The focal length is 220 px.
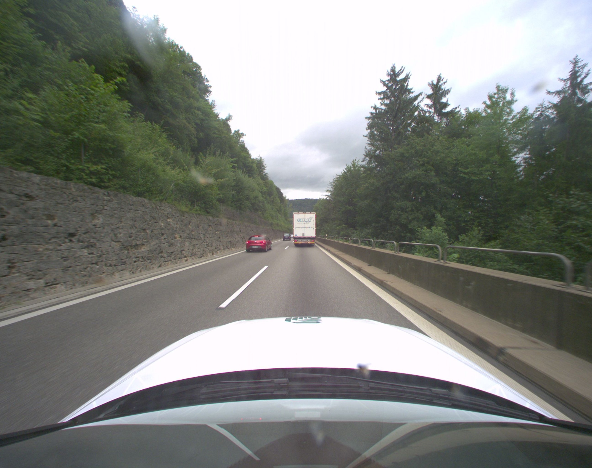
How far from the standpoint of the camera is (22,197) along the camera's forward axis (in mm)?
5470

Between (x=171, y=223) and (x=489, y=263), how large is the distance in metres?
16.7

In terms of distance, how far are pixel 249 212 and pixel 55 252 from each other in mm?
31050

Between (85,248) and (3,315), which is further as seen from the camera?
(85,248)

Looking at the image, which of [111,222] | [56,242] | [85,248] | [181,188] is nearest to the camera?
[56,242]

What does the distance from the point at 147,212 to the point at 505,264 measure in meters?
18.3

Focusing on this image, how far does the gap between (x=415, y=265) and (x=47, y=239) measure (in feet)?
31.7

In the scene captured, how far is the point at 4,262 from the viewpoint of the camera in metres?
4.78

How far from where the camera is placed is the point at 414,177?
17348 millimetres

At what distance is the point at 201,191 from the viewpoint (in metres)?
15.5

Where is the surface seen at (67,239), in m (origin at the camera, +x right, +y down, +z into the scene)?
(-6.52, 0.20, 6.22)

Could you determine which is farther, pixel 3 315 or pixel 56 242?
pixel 56 242

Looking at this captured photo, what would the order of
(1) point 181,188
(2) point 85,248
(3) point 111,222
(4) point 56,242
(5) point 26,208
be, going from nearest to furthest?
(5) point 26,208 → (4) point 56,242 → (2) point 85,248 → (3) point 111,222 → (1) point 181,188

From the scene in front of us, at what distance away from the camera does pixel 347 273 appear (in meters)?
8.34

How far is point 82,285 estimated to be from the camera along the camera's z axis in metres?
6.22

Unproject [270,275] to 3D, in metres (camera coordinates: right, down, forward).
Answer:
(-1.13, 1.57, 8.26)

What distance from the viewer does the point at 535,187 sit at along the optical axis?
13000 mm

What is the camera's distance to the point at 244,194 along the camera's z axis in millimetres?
29776

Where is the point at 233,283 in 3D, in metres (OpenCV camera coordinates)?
(-2.04, 1.54, 6.84)

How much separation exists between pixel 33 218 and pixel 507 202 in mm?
21084

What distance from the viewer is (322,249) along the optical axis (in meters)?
20.8

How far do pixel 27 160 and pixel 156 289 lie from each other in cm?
512

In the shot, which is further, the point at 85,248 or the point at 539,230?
the point at 539,230
